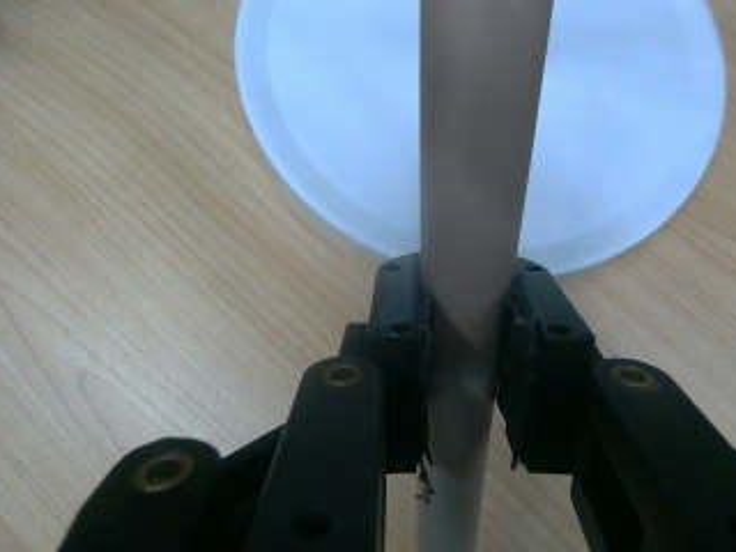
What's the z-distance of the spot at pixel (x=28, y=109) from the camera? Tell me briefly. Depth: 0.216 m.
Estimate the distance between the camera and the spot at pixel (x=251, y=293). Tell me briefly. Roughly 0.195 m.
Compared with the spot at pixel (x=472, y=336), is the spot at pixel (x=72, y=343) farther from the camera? Yes
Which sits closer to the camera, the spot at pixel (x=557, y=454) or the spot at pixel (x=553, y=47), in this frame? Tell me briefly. Should be the spot at pixel (x=557, y=454).
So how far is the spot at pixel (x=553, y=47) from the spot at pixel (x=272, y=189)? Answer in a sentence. My estimate is 0.134 m.
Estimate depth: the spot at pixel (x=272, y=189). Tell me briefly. 0.205 m from the camera.
